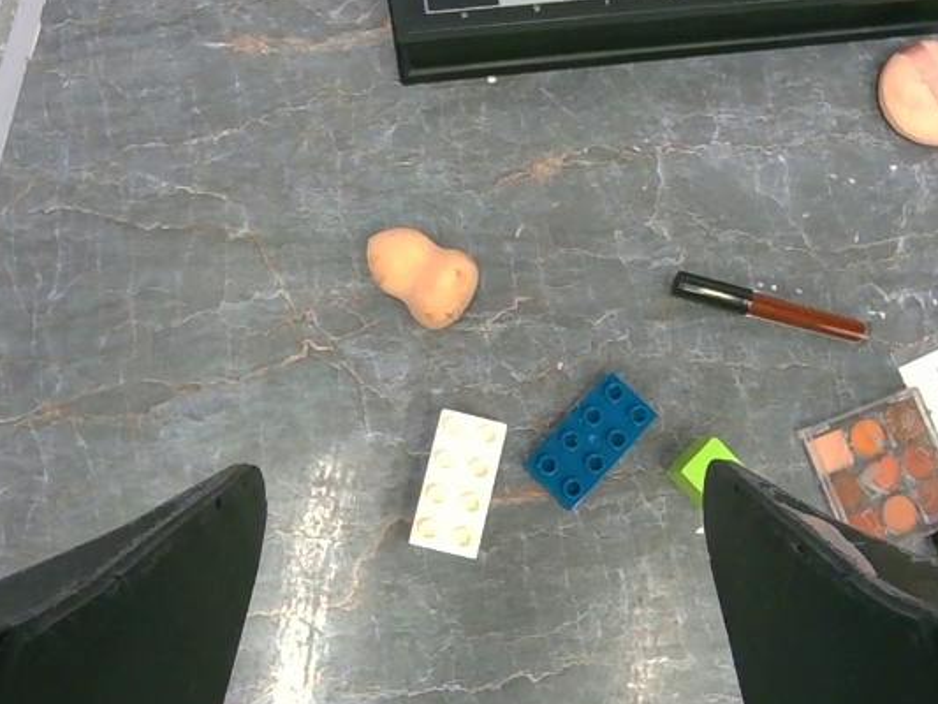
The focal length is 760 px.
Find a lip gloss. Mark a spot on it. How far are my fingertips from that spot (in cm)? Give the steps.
Where the fingertips would meet: at (480, 481), depth: about 14.9 cm
Lip gloss: at (699, 287), depth: about 38.0 cm
Ahead = object depth - fingertip depth = 38.0 - 14.9 = 23.1 cm
Right of the fingertips: about 10.6 cm
Down from the fingertips: about -6.8 cm
Straight-line distance = sqrt(ahead^2 + right^2 + down^2) = sqrt(23.1^2 + 10.6^2 + (-6.8)^2) = 26.3 cm
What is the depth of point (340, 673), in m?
0.350
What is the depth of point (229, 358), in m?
0.366
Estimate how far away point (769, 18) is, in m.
0.395
